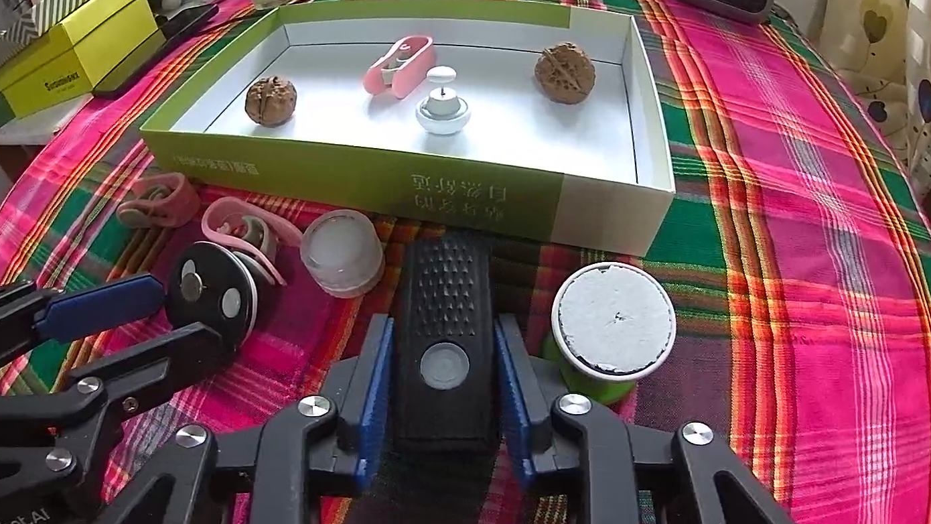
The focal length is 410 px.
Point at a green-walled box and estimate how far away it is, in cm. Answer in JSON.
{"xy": [375, 183], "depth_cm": 14.9}
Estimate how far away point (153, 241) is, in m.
0.170
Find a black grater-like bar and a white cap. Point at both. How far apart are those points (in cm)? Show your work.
Black grater-like bar: at (445, 344), depth ~ 10.6 cm
White cap: at (343, 252), depth ~ 13.3 cm
Difference across the image ~ 4.0 cm
Depth difference = 13.3 - 10.6 = 2.7 cm
Distance = sqrt(difference across the image**2 + depth difference**2) = sqrt(4.0**2 + 2.7**2) = 4.8 cm
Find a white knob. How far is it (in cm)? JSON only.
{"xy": [442, 111], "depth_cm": 18.0}
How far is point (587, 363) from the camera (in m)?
0.090
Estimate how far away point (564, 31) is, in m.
0.218
